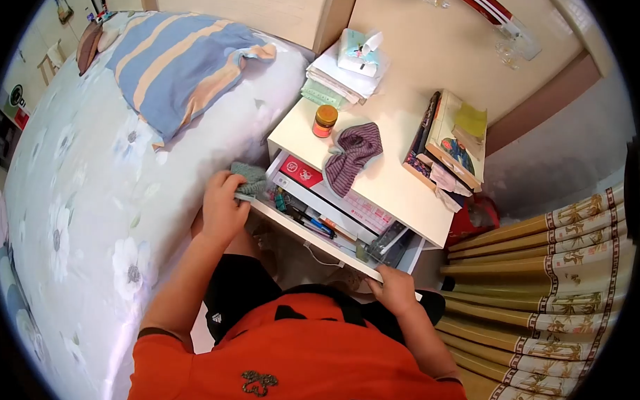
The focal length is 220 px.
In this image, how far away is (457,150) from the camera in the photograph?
41.3 cm

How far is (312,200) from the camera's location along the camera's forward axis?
522 millimetres

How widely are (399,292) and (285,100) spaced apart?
481 millimetres

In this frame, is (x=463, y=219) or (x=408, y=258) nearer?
(x=408, y=258)

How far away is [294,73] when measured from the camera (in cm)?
46.6

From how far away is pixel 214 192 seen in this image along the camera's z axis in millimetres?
314

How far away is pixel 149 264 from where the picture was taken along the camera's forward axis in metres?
0.312

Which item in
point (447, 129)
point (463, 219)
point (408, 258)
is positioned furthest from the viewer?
point (463, 219)

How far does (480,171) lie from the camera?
40.7 centimetres

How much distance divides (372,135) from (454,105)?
0.926ft

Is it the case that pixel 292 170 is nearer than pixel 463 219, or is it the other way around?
pixel 292 170

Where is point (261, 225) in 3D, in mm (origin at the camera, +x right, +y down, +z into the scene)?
(-237, 106, 847)

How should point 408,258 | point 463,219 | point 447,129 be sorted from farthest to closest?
1. point 463,219
2. point 408,258
3. point 447,129

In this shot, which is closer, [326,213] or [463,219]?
[326,213]

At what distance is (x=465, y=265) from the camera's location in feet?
2.418

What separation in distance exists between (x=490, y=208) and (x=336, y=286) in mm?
700

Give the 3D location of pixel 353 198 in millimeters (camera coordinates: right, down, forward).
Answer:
(82, -3, 527)

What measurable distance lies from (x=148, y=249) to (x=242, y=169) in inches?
10.26

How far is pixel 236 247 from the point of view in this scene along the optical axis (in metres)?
0.433

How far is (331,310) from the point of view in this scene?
0.338 metres

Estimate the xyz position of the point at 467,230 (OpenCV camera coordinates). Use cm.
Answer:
(54.6, 11.7, 65.6)

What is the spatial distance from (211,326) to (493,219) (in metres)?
0.990

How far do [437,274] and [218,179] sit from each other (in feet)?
3.475
